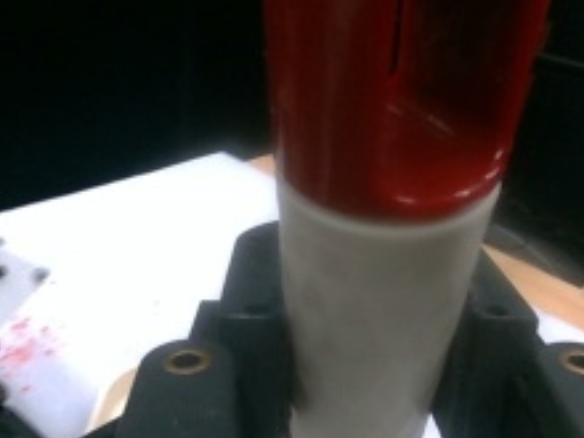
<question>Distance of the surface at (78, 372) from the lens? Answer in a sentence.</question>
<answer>The distance from the camera to the surface at (78, 372) comes out to 351 mm.</answer>
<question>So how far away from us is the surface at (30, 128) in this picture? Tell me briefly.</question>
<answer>The depth of the surface at (30, 128) is 1200 mm.</answer>
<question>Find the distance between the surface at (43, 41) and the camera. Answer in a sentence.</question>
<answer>The distance from the camera to the surface at (43, 41) comes out to 1154 mm.</answer>
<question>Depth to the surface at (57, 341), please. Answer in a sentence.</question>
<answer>From where the picture was taken, the surface at (57, 341) is about 373 mm away.</answer>
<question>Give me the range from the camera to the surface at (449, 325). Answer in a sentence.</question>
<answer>The range from the camera to the surface at (449, 325) is 75 mm.</answer>
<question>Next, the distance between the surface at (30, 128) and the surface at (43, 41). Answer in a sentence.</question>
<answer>As the crow flies, the surface at (30, 128) to the surface at (43, 41) is 176 mm.</answer>
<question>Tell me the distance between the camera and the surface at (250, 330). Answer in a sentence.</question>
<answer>The range from the camera to the surface at (250, 330) is 76 mm.</answer>
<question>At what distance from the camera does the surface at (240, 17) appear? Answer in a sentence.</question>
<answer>From the viewpoint of this photo, the surface at (240, 17) is 1469 mm away.</answer>
